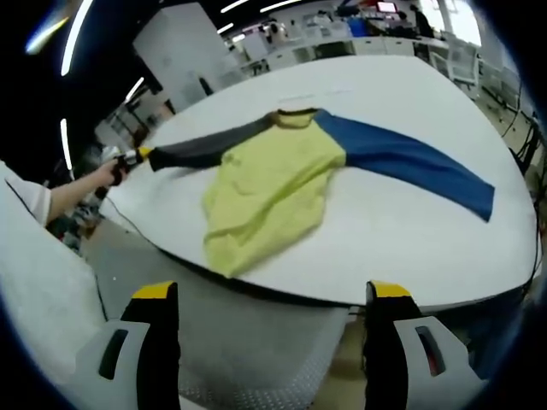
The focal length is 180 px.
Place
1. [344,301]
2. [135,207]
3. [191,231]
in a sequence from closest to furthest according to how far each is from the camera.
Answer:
[344,301] → [191,231] → [135,207]

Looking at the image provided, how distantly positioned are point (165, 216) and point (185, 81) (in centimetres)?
300.3

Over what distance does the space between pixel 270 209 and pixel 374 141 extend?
237 millimetres

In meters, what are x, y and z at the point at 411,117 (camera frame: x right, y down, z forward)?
(0.332, -0.207, 0.295)

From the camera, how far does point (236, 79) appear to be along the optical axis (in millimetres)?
2500

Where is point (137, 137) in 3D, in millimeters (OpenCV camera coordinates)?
(-4285, -2182, 4363)

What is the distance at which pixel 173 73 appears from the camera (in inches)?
84.77

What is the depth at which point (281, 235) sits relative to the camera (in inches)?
10.12

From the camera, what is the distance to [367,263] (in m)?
0.197

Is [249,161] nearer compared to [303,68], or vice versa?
[249,161]

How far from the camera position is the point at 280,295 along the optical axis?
23.9 centimetres

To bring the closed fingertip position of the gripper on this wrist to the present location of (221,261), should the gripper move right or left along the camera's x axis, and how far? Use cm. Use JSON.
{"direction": "left", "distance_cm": 8.9}

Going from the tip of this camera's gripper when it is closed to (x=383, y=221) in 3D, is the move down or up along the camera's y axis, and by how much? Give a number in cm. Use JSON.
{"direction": "up", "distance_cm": 3.2}

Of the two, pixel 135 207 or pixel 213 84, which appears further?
pixel 213 84

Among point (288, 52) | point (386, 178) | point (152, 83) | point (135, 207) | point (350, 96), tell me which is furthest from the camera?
point (152, 83)

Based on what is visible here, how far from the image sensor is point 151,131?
173.26 inches

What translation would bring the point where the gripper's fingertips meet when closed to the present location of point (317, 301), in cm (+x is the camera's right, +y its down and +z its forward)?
(5.0, 7.2, 8.2)

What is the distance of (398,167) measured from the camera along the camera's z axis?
0.244m

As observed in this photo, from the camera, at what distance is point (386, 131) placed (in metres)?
0.291

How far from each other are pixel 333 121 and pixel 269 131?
0.170m

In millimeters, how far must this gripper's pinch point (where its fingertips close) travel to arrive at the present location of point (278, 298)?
136

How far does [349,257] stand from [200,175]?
0.429m

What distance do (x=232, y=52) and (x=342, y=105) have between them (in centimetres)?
256.0

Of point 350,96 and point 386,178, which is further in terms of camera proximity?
point 350,96

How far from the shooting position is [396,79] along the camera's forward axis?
414mm

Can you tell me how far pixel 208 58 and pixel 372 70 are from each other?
2.803m

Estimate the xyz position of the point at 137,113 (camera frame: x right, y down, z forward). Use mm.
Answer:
(-4080, -2809, 3891)
